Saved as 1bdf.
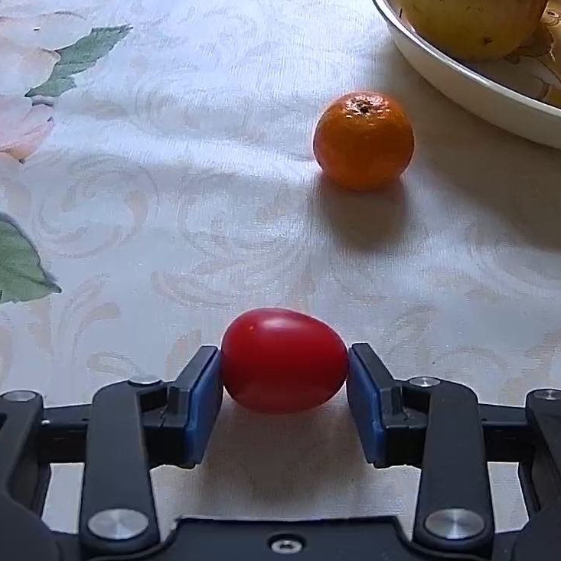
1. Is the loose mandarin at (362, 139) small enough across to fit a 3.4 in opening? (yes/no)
yes
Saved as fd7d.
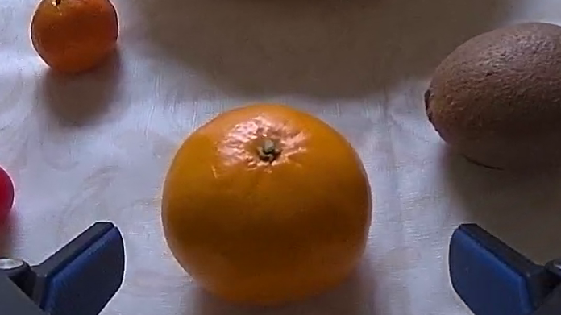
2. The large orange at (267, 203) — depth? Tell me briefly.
The distance between the lens and the large orange at (267, 203) is 5.7 in.
